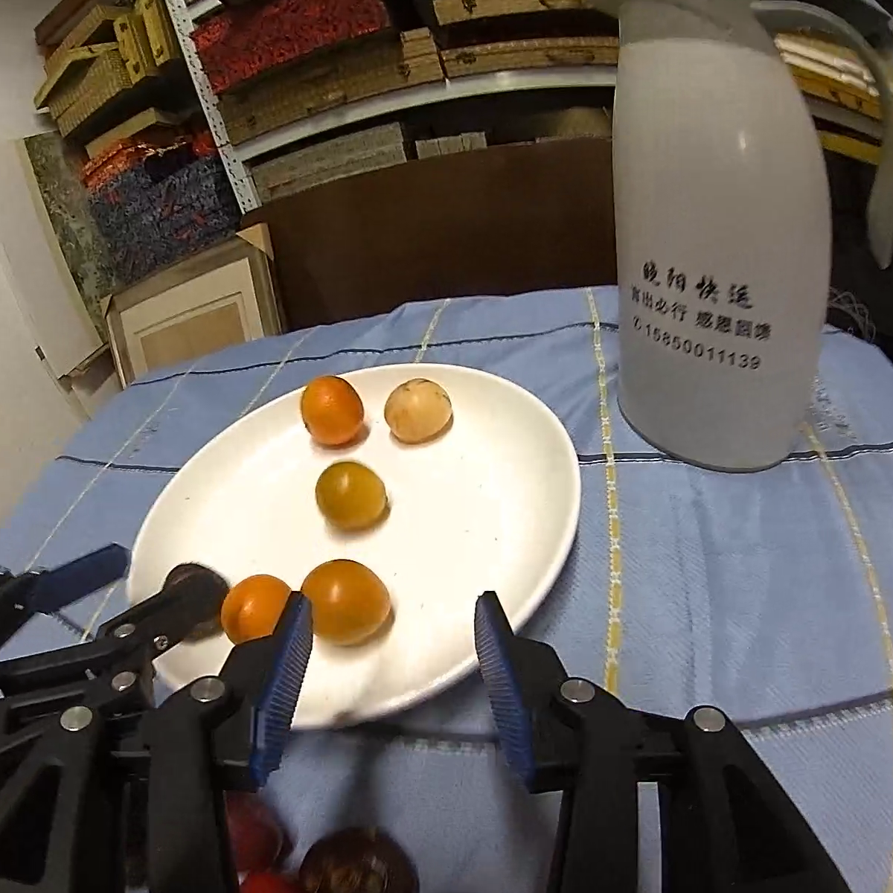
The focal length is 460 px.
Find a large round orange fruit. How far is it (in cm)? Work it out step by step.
Pixel: (348, 597)
Edge pixels: (335, 560), (360, 642)
Size in pixels = √((360 − 335)² + (642 − 560)²) = 86 px
Actual size ≈ 3.7 cm
Distance from the camera = focal length × actual size ÷ size in pixels = 460 × 3.7 ÷ 86 = 19.8 cm
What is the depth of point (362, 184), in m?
0.86
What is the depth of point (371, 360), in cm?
41.6
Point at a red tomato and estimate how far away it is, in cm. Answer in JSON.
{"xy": [257, 839], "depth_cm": 12.3}
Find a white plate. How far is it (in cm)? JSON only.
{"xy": [485, 502], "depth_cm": 24.6}
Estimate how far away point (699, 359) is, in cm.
19.1
